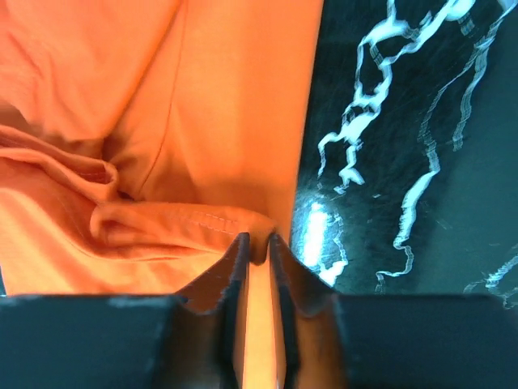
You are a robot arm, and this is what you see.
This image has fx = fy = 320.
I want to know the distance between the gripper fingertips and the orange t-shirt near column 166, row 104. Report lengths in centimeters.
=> roughly 8.9 centimeters
